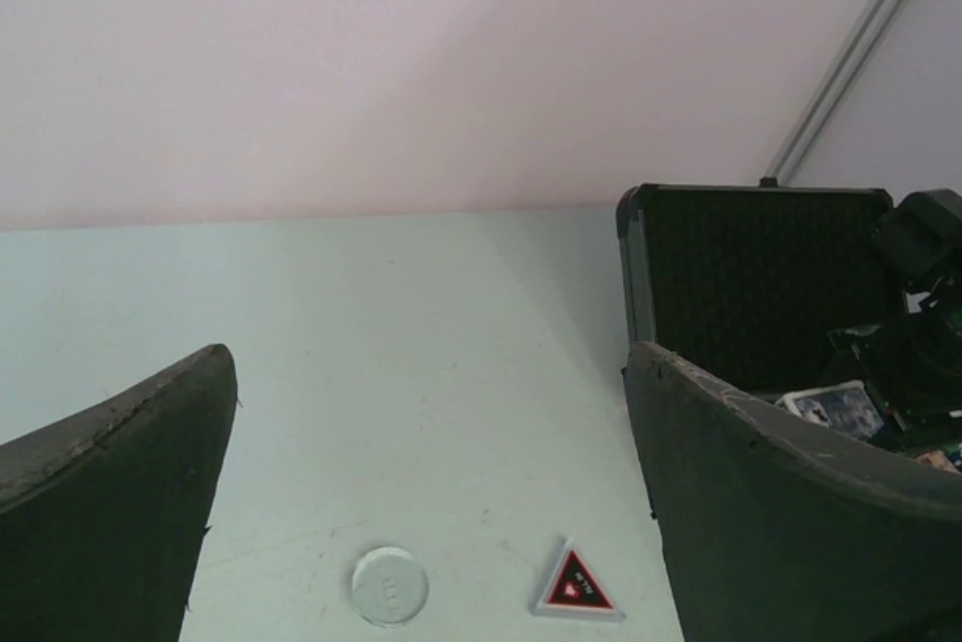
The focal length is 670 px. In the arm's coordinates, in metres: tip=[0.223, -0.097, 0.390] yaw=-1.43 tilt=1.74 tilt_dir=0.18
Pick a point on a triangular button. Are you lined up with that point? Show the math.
Triangular button: pixel (572, 597)
Spot straight below the gripper: below the image
Gap right in the image: about 0.180 m
Gap up in the image: about 0.130 m
Image right, in the arm's axes = (cos(yaw), sin(yaw)) = (cos(-1.43), sin(-1.43)) = (0.140, -0.990)
Image up, in the arm's axes = (-sin(yaw), cos(yaw)) = (0.990, 0.140)
Move = gap right * image right + gap up * image up = 0.180 * (0.140, -0.990) + 0.130 * (0.990, 0.140) = (0.154, -0.160) m
Goal = tip + move = (0.223, -0.097) + (0.154, -0.160) = (0.377, -0.257) m
Distance to move = sqrt(0.154^2 + (-0.160)^2) = 0.222 m
Lined up (within 0.02 m)? 0.222 >= 0.02, so no
